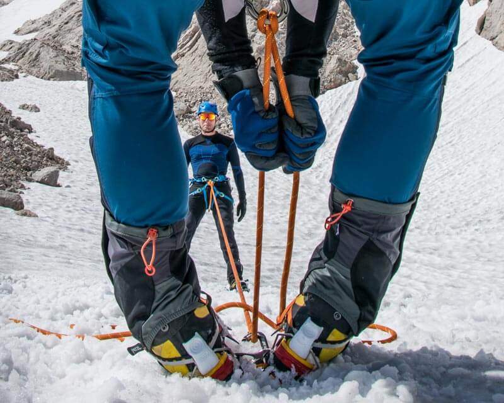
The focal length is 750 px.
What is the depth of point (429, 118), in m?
1.513
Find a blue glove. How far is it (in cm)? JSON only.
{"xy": [252, 120], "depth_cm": 157.1}
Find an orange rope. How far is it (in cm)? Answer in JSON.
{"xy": [220, 308], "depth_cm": 192.3}
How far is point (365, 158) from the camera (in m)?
1.541
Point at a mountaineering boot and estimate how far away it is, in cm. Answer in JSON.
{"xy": [343, 279], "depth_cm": 158.3}
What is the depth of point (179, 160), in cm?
154.1
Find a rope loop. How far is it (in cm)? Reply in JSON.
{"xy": [149, 239], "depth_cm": 150.6}
